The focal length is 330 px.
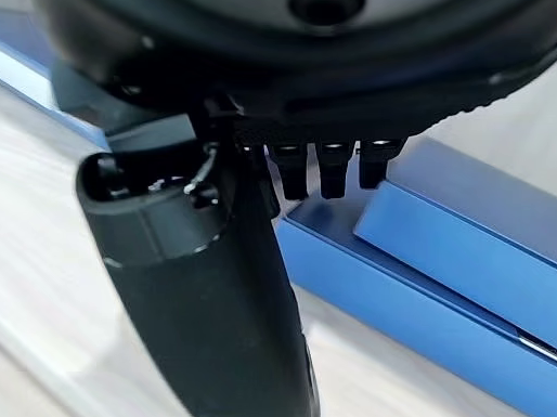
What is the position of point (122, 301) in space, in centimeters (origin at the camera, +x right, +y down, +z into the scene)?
(-2.7, 1.7, 5.9)

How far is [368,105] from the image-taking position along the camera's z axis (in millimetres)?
60

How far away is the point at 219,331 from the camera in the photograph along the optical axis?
61 mm

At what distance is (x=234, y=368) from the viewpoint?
0.07 metres

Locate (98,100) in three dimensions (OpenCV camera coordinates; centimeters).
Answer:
(-3.1, -1.9, 6.0)

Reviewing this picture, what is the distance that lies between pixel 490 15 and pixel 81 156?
0.879 feet

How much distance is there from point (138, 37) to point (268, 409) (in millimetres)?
74

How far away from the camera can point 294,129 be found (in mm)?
70

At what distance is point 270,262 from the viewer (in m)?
0.07

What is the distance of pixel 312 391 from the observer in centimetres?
7.9

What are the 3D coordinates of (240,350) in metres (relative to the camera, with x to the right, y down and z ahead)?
(-0.007, 0.028, 0.063)

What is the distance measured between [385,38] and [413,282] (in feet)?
0.43

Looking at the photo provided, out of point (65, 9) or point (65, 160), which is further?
point (65, 160)

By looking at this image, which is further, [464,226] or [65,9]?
[464,226]

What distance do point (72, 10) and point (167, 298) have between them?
0.151 feet

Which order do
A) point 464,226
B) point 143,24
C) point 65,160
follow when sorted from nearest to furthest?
point 143,24 < point 464,226 < point 65,160

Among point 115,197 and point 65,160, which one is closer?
point 115,197

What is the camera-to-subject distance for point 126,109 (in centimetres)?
6.0

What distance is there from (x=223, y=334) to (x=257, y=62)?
0.05 metres

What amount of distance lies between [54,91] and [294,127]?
44mm

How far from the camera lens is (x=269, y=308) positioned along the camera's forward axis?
65 mm

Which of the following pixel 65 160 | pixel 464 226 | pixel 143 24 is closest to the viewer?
pixel 143 24

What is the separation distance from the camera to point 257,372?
0.217 ft
